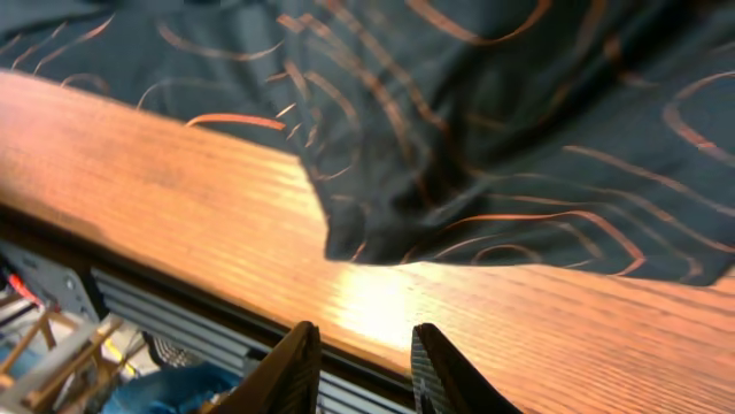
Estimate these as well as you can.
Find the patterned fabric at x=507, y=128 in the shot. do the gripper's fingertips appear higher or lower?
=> Lower
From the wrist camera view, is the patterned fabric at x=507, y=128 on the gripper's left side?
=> No
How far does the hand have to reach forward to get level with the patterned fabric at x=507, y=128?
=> 2.3 inches
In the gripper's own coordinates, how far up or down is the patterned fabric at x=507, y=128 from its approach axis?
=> Up: 1.6 inches
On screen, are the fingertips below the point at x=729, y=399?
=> No
